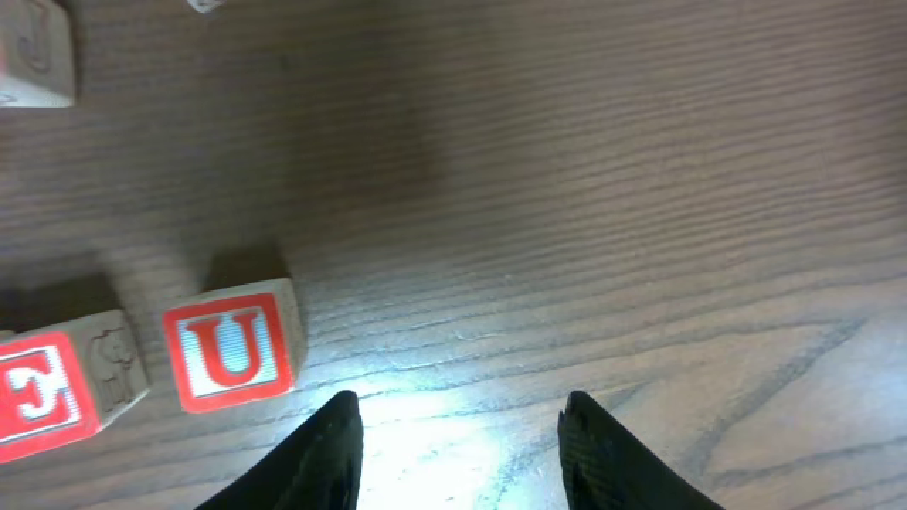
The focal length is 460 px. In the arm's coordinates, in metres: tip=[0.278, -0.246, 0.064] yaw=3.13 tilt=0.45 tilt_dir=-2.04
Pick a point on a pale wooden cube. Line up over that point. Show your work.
Pale wooden cube: pixel (36, 37)
Where the gripper would land: (410, 337)
Gap right in the image ≈ -0.104 m
Gap up in the image ≈ 0.090 m
Image right, in the arm's axes = (cos(yaw), sin(yaw)) = (cos(3.13), sin(3.13)) = (-1.000, 0.012)
Image up, in the arm's axes = (-sin(yaw), cos(yaw)) = (-0.012, -1.000)
Move = gap right * image right + gap up * image up = -0.104 * (-1.000, 0.012) + 0.090 * (-0.012, -1.000) = (0.103, -0.091) m
Goal = tip + move = (0.278, -0.246) + (0.103, -0.091) = (0.381, -0.337) m
Length of the move = sqrt(0.103^2 + (-0.091)^2) = 0.137 m
Lined up to begin with (within 0.02 m)? 0.137 >= 0.02, so no
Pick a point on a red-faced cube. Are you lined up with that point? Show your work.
Red-faced cube: pixel (74, 381)
Where the gripper would land: (410, 337)
Gap right in the image ≈ -0.093 m
Gap up in the image ≈ -0.002 m
Image right, in the arm's axes = (cos(yaw), sin(yaw)) = (cos(3.13), sin(3.13)) = (-1.000, 0.012)
Image up, in the arm's axes = (-sin(yaw), cos(yaw)) = (-0.012, -1.000)
Move = gap right * image right + gap up * image up = -0.093 * (-1.000, 0.012) + (-0.002) * (-0.012, -1.000) = (0.093, 0.001) m
Goal = tip + move = (0.278, -0.246) + (0.093, 0.001) = (0.371, -0.245) m
Length of the move = sqrt(0.093^2 + 0.001^2) = 0.093 m
Lined up (within 0.02 m)? 0.093 >= 0.02, so no
